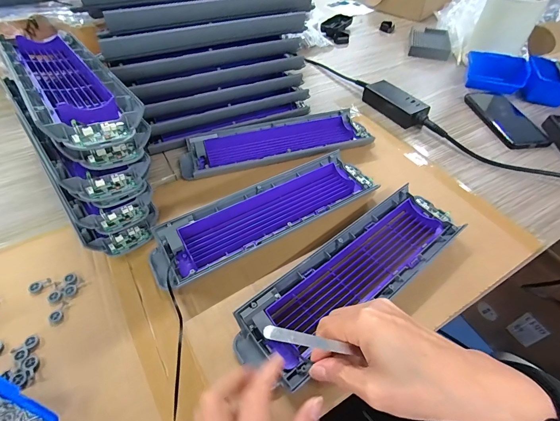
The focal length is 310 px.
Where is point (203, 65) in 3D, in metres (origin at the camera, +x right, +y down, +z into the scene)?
(-0.115, -0.216, 0.456)

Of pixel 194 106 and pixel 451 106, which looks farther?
pixel 451 106

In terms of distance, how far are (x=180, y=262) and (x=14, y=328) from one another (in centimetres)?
16.6

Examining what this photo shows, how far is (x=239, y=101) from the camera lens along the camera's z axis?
0.486 m

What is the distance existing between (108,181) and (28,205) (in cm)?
21.8

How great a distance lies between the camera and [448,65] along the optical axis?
0.734m

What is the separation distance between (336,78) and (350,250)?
1.519 ft

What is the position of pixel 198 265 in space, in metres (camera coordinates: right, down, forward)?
(-0.088, 0.060, 0.331)

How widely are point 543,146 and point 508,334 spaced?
70.9 cm

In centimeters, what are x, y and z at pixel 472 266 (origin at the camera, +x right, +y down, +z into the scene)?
(22.4, 6.5, 35.6)

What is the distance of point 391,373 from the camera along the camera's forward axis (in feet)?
0.624

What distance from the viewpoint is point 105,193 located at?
0.299 meters

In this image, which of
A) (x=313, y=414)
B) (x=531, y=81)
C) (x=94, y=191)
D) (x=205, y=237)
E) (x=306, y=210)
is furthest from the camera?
(x=531, y=81)

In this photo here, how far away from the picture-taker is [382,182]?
44.0 cm

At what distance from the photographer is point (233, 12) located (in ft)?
1.418

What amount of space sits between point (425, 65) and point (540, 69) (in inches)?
8.73

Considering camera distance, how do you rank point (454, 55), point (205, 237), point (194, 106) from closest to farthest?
1. point (205, 237)
2. point (194, 106)
3. point (454, 55)

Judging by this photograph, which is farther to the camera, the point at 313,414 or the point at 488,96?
the point at 488,96

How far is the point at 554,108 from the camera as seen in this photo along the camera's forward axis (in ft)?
1.984

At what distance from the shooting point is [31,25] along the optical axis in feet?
1.638

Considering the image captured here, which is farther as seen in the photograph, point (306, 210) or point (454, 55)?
point (454, 55)

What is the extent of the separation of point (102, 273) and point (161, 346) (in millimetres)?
114

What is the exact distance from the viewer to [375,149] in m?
0.490
